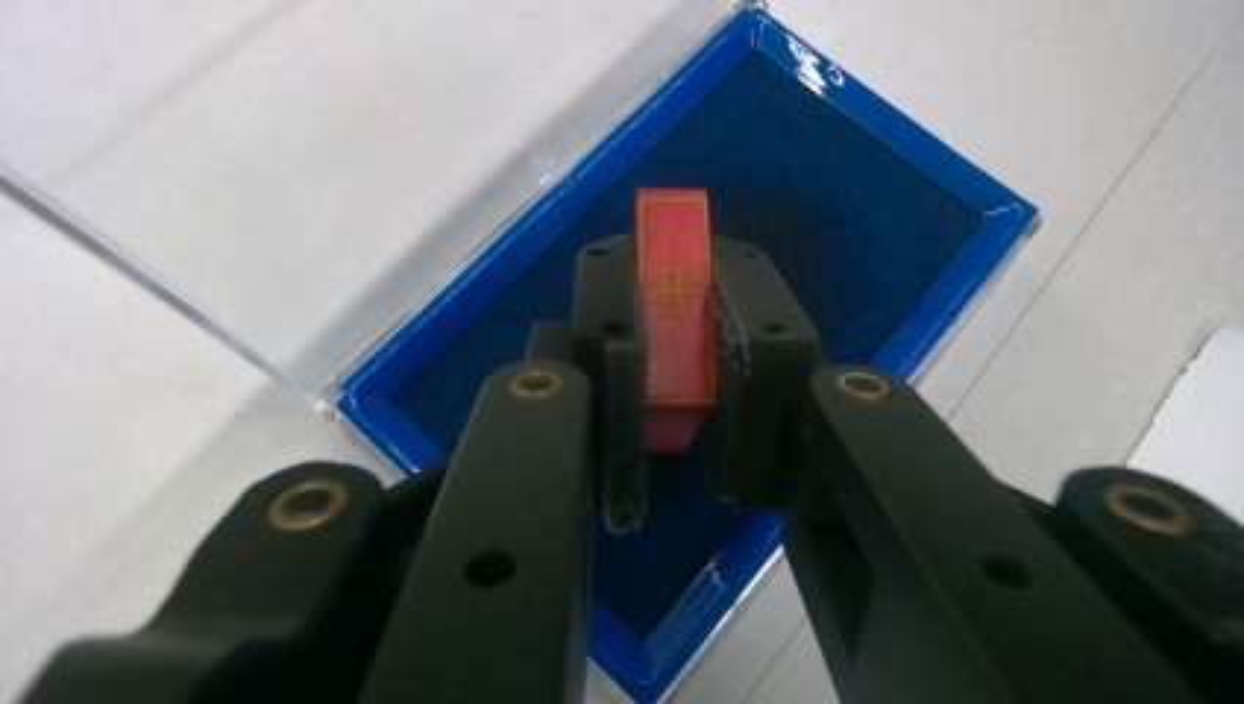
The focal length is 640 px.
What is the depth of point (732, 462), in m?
0.089
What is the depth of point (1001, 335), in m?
0.148
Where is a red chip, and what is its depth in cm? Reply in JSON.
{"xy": [670, 209], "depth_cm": 10.6}
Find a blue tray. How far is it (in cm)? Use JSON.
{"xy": [887, 227], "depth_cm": 13.9}
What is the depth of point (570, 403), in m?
0.075
